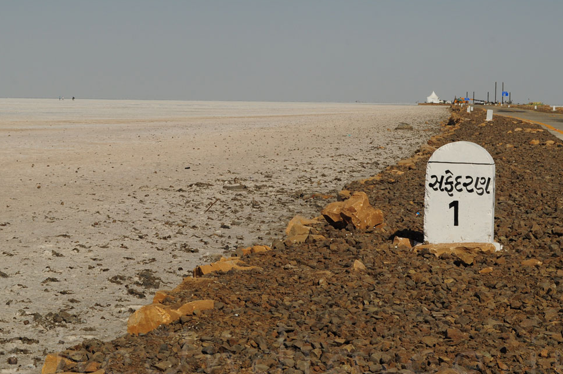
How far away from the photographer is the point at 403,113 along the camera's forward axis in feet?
213

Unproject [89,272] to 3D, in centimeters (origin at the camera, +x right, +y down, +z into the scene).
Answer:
(-209, 93, 713)

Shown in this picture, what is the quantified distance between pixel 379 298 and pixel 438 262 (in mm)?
1213

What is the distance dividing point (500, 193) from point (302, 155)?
10.3 m

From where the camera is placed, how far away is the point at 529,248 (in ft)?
21.6

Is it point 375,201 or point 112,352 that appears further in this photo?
point 375,201

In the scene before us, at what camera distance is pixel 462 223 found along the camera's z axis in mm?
6641

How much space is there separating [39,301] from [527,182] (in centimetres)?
838

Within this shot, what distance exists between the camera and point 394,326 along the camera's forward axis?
459 cm

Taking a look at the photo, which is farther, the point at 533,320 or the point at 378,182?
the point at 378,182

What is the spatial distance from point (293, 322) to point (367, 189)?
718 cm

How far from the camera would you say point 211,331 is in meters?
4.69

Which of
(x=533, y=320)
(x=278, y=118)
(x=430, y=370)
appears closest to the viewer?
(x=430, y=370)

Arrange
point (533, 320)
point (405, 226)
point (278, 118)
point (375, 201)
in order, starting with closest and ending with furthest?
point (533, 320) → point (405, 226) → point (375, 201) → point (278, 118)

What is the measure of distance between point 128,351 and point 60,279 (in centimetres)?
278

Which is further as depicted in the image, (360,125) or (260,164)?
(360,125)

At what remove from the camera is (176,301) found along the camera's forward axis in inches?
221

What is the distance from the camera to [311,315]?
16.2ft

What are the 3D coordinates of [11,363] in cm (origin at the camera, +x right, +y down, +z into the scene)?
(-193, 126, 470)

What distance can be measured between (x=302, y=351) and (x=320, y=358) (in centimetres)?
15

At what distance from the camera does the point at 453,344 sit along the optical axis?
4.25m

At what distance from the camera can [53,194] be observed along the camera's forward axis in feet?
40.7

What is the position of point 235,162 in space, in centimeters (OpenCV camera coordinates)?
(-127, -67, 1819)
